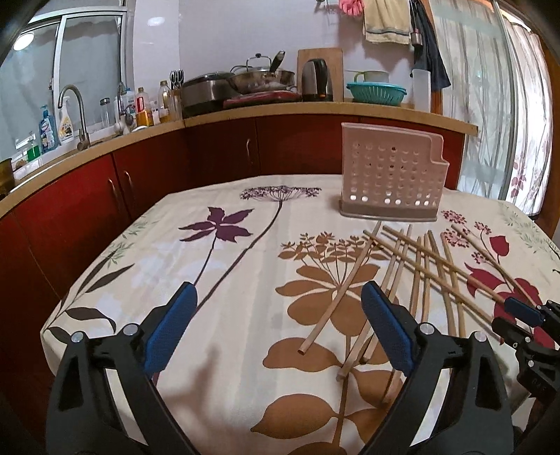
Is the kitchen counter at pixel (315, 112) in excess of 50 inches from the lens? (Y/N) N
Can you tell how far the flower-print tablecloth at pixel (228, 273) is from the camera? Estimated at 9.7 inches.
does the upright pink perforated utensil holder at pixel (391, 174) sit further than 20 inches away from the lens
(Y/N) N
For this image, determine the depth of pixel (146, 279). Estimated at 9.4 inches.
If I drew a straight line from the flower-print tablecloth at pixel (228, 273) to the kitchen counter at pixel (315, 112), how long would it be? Best guess: 22.7 inches.
What's the 3D distance the upright pink perforated utensil holder at pixel (391, 174) to pixel (204, 335)? Best guess: 12.6 inches.
